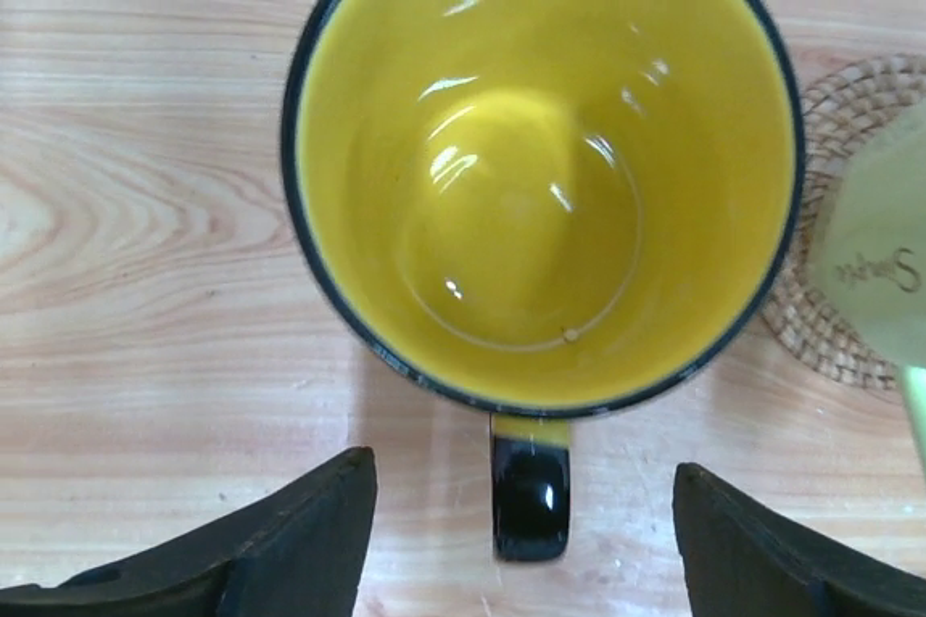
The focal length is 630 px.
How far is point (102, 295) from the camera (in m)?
0.186
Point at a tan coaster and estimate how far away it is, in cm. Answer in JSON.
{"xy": [857, 100], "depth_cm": 20.0}
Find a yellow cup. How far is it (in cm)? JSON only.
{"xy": [541, 192], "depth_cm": 18.2}
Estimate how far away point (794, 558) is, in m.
0.087
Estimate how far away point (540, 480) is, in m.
0.119
